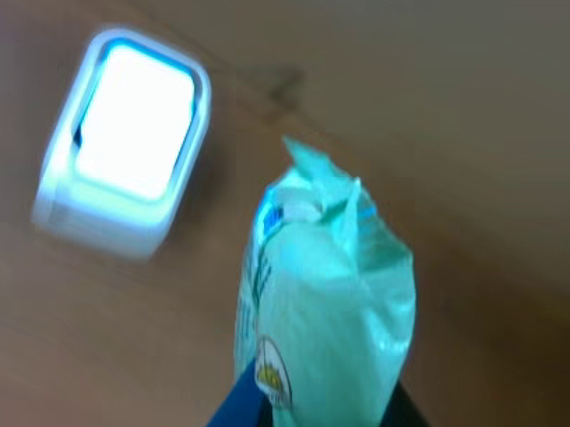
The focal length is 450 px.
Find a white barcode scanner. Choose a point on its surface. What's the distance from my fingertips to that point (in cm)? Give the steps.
Where the fingertips would meet: pixel (320, 370), depth ≈ 9.5 cm
White barcode scanner: pixel (132, 127), depth ≈ 31.2 cm
Forward = object depth - fingertip depth = 31.2 - 9.5 = 21.7 cm
Right of the fingertips ≈ -13.0 cm
Down from the fingertips ≈ -8.7 cm
Distance = √(forward² + right² + down²) = √(21.7² + (-13.0)² + (-8.7)²) = 26.8 cm
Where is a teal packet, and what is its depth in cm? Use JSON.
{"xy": [327, 289], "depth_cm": 6.9}
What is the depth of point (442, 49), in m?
0.338
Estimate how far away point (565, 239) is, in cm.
49.6
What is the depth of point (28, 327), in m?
0.308
